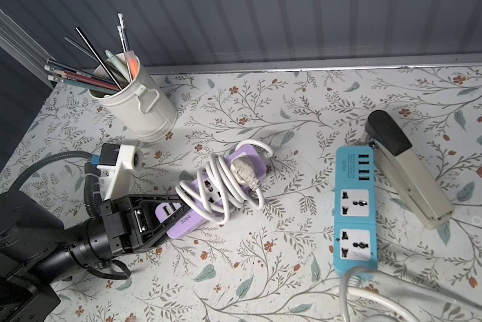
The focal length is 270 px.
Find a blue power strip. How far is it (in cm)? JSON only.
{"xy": [354, 172], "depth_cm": 35.9}
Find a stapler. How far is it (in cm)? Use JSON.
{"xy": [398, 162], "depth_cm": 33.3}
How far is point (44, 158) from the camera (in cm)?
54.9
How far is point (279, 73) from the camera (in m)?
0.511
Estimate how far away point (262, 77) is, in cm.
51.7
